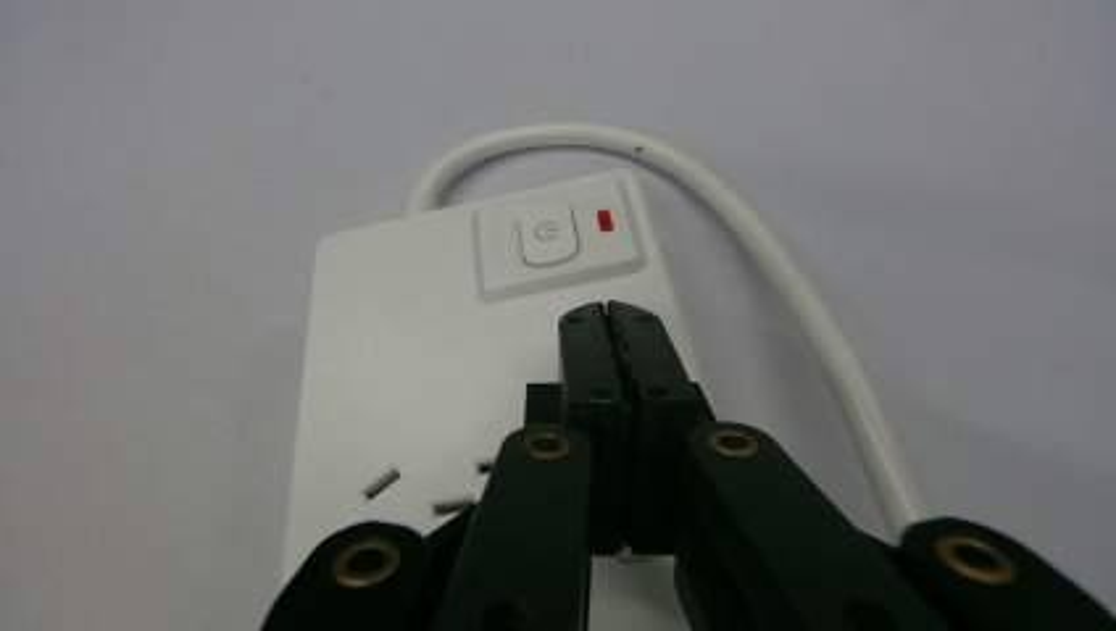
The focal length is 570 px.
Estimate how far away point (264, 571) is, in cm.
13.0
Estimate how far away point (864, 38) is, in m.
0.19
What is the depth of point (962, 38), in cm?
18.1
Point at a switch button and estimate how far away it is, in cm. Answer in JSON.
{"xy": [548, 232], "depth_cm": 13.4}
